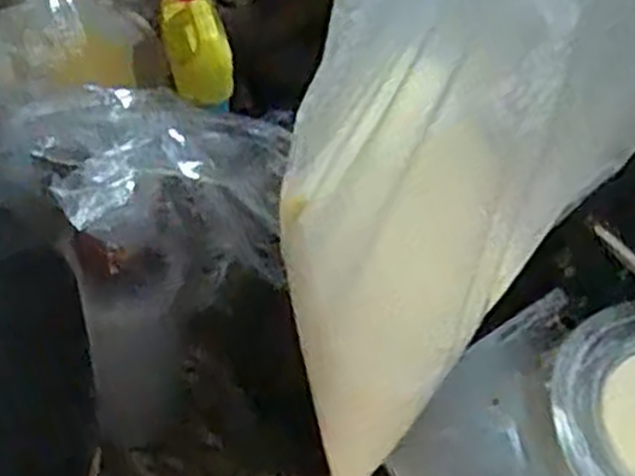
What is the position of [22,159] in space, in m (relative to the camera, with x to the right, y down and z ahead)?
(-0.281, -0.075, 0.818)

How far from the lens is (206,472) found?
91.2cm

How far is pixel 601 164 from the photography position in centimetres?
34.4

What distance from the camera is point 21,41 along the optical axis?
0.92 meters

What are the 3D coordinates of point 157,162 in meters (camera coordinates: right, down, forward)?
(-0.087, -0.041, 0.475)

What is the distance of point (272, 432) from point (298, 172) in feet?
2.02

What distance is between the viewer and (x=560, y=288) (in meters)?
0.47

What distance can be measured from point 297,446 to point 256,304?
154mm

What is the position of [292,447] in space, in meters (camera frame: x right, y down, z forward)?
(-0.028, 0.218, 0.927)

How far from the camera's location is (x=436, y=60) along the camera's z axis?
0.28m

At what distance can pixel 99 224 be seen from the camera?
0.48 metres

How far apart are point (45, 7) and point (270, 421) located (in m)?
0.51

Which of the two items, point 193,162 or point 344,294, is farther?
point 193,162

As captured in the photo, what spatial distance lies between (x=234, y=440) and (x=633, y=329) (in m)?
0.56

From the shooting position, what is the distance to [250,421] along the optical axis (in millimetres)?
934

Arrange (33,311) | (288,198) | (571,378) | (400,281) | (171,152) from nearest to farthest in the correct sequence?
(400,281) → (288,198) → (571,378) → (171,152) → (33,311)

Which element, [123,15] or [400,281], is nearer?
[400,281]

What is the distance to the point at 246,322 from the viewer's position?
0.95m

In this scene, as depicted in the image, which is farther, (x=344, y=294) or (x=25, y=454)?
(x=25, y=454)

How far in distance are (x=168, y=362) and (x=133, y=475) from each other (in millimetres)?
121

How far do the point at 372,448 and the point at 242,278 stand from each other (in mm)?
577

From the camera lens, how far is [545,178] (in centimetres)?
32.1

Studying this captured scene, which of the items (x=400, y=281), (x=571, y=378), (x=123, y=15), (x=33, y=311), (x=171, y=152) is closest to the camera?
(x=400, y=281)
